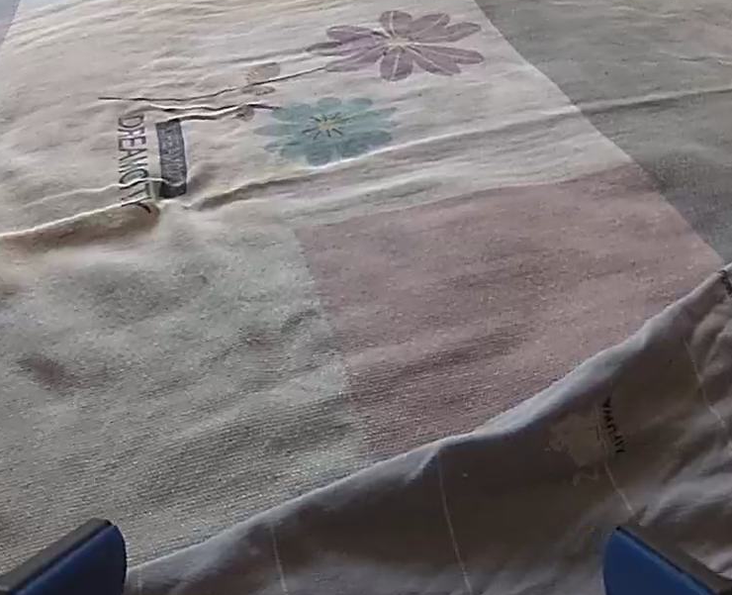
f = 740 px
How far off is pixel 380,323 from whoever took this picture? 27.1 cm
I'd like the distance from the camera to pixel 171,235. 31.3 cm
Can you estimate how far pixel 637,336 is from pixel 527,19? 30.9 cm
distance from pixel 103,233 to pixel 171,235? 3.3 cm
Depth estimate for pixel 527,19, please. 47.1 cm
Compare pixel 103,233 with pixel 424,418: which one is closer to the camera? pixel 424,418
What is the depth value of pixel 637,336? 23.8 cm
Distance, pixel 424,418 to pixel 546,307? 7.2 cm
